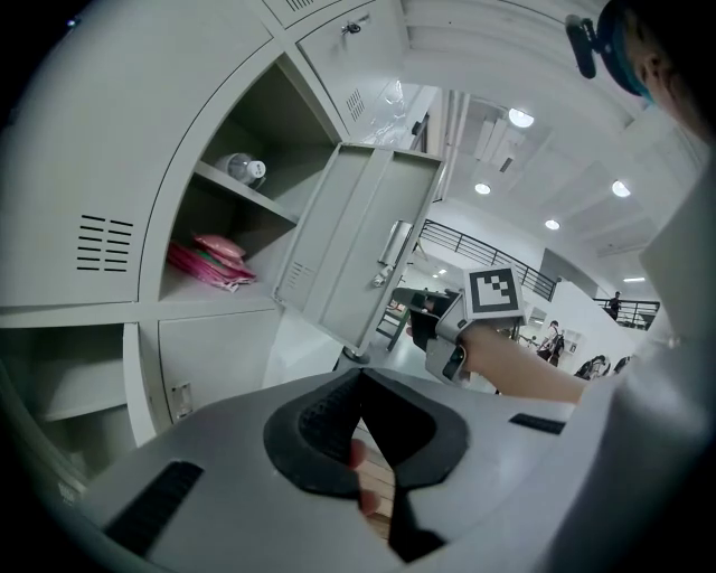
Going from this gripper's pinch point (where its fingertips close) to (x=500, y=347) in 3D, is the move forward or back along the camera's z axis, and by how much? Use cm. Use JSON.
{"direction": "forward", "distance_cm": 4.7}

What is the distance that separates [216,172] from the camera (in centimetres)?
19.6

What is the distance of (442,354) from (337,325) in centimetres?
20.3

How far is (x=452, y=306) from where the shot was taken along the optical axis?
0.183m

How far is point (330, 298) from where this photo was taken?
0.334 m

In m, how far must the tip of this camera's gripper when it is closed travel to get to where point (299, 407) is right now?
0.061

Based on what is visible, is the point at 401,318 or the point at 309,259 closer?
the point at 309,259

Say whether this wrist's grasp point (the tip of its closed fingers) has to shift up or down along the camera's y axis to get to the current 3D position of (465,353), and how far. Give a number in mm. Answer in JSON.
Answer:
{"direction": "down", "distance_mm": 30}

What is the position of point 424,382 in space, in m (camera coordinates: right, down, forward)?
(0.037, 0.055, 0.084)

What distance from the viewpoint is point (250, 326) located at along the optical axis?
341 millimetres

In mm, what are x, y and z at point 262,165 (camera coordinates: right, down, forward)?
(-170, -213, 239)

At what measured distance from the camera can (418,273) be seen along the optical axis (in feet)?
20.612

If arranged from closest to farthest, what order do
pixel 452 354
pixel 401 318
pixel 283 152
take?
1. pixel 452 354
2. pixel 283 152
3. pixel 401 318

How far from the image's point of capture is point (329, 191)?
0.352m

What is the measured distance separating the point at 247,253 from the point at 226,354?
0.322 meters

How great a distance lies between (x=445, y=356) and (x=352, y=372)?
5.76 inches

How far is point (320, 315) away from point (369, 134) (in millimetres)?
682

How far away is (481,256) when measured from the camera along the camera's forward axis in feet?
17.154

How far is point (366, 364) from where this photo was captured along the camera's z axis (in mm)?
1584

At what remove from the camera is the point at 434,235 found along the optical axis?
5.960 m

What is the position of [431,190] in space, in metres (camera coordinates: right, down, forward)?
(0.135, -0.175, 0.277)

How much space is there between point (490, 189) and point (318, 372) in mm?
6426

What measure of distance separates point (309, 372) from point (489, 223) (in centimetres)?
707.7

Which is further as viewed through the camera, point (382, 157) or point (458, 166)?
point (458, 166)

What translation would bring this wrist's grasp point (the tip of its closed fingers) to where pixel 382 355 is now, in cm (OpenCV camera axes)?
(26.6, 77.4, 177.9)

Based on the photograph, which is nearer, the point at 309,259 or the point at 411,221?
the point at 411,221

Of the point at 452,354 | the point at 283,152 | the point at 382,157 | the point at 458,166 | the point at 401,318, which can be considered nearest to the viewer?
the point at 452,354
